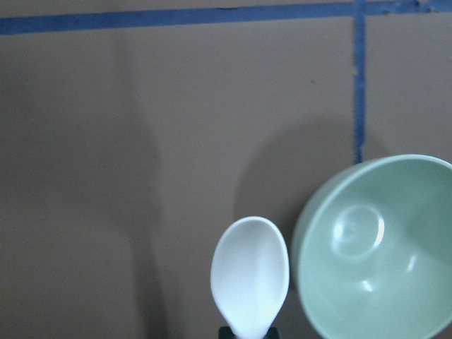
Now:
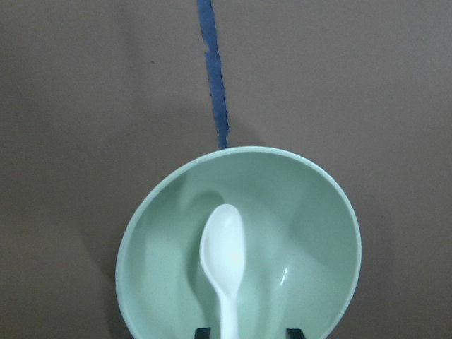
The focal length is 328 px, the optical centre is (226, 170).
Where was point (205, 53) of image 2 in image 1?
[354, 76]
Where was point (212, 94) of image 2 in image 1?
[355, 111]
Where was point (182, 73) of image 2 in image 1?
[334, 92]
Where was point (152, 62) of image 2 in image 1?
[312, 81]
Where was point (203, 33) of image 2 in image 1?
[354, 60]
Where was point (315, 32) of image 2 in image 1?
[441, 63]
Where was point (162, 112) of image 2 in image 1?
[314, 123]
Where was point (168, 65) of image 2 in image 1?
[324, 84]
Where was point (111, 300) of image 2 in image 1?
hidden
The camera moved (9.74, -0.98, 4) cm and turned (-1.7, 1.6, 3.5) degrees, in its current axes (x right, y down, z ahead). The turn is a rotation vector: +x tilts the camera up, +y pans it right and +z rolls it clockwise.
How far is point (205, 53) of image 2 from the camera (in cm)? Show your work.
In image 1: (354, 76)
Lens distortion: small
Corrected for the turn = (354, 76) rotated by (1.7, -1.6, -3.5) degrees = (338, 59)
Parallax in x = 338 - 205 = 133 px
Pixels from centre = 338 - 226 = 112 px
Depth = (focal length * move right - pixels from centre * move ahead) / parallax = (328 * 9.74 - 112 * 4) / 133 = (3194.72 - 448) / 133 = 2746.72 / 133 = 20.7 cm
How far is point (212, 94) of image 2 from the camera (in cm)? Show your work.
In image 1: (355, 111)
Lens distortion: small
Corrected for the turn = (355, 111) rotated by (1.7, -1.6, -3.5) degrees = (341, 94)
Parallax in x = 341 - 212 = 129 px
Pixels from centre = 341 - 226 = 115 px
Depth = (focal length * move right - pixels from centre * move ahead) / parallax = (328 * 9.74 - 115 * 4) / 129 = (3194.72 - 460) / 129 = 2734.72 / 129 = 21.2 cm
